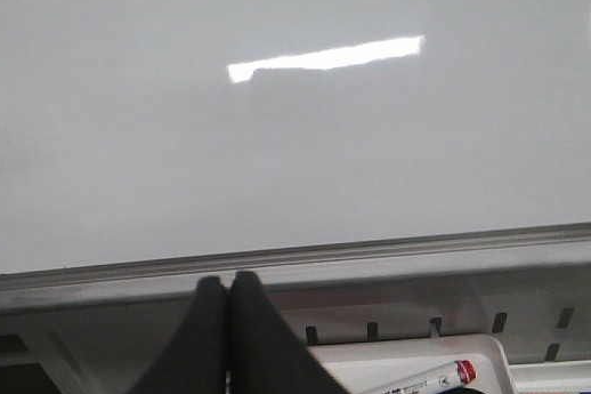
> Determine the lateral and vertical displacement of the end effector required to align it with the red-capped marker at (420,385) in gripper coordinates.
right by 13.0 centimetres / down by 20.1 centimetres
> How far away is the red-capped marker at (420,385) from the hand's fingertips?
31.3 centimetres
